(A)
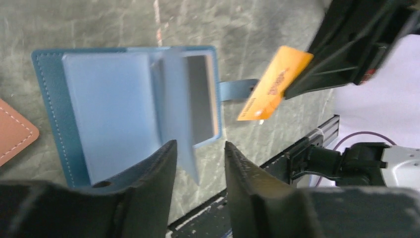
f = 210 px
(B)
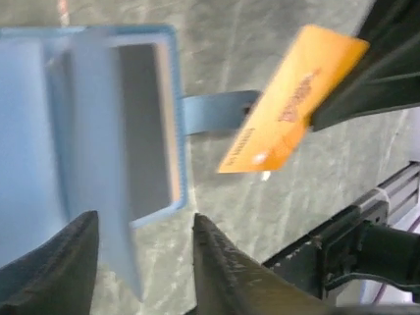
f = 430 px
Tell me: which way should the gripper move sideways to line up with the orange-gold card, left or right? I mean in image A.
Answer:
right
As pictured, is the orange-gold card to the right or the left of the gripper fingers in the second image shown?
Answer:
right
